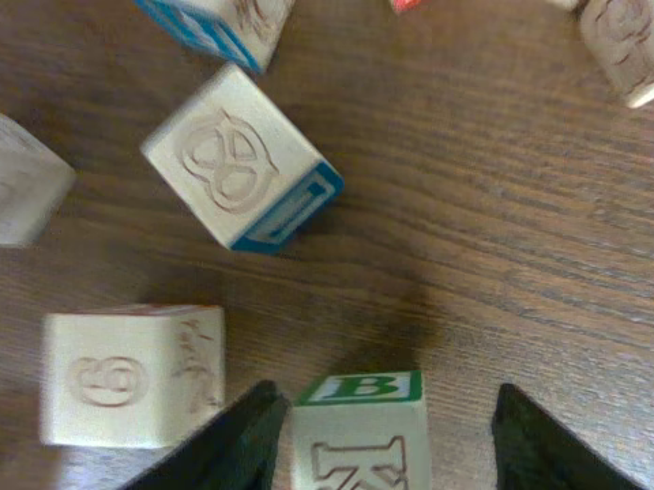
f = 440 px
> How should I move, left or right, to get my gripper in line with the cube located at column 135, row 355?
left
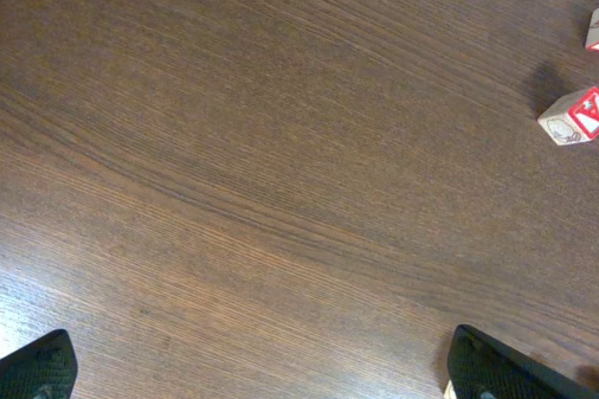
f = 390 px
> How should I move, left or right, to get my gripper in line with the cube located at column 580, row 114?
right
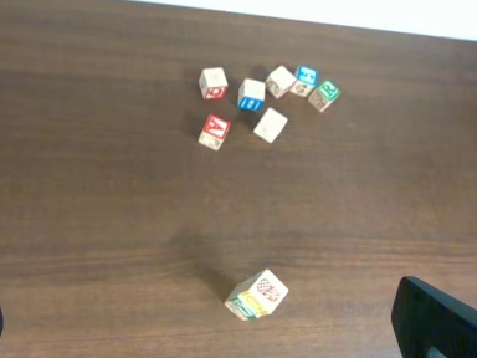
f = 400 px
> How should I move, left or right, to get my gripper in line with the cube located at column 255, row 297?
right
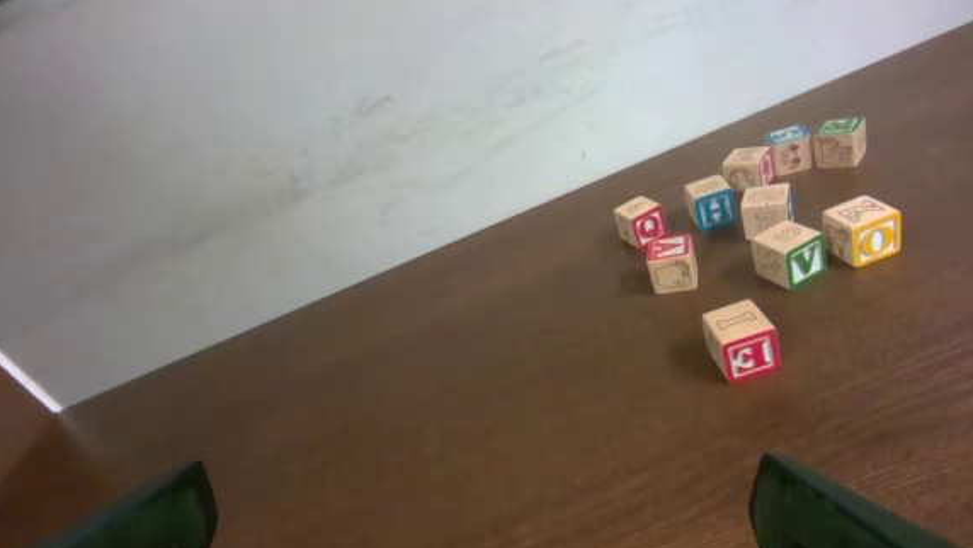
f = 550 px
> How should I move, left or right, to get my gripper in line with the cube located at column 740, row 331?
right
